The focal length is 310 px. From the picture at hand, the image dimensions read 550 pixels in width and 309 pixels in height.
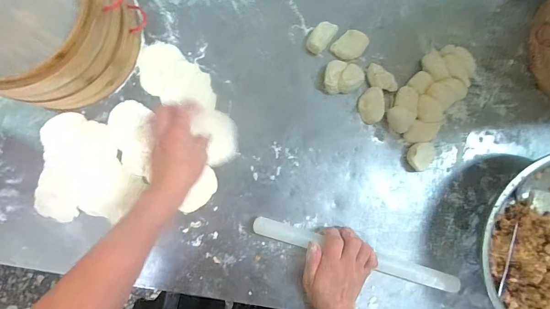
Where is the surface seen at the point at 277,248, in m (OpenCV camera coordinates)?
(0.005, 0.146, 0.478)

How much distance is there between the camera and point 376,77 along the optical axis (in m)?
0.463

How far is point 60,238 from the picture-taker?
466mm

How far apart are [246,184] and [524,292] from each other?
1.407 ft

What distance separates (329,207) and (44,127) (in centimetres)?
44.8

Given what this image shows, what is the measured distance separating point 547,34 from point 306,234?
1.517 ft

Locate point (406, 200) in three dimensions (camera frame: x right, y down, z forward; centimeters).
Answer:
(20.6, 7.3, 48.5)

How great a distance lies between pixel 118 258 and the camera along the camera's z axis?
319 mm

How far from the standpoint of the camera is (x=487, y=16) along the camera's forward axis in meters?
0.495

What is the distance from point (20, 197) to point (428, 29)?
2.219ft

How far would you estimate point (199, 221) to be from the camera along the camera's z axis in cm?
47.3

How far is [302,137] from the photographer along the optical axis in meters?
0.483

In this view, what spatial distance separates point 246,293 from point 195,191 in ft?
0.576

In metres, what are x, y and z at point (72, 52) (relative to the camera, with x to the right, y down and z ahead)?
(-0.228, -0.115, 0.347)

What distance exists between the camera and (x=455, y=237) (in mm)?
486

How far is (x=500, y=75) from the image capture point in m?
0.491

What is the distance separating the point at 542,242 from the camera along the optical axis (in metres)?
0.441

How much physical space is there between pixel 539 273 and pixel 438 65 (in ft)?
1.068
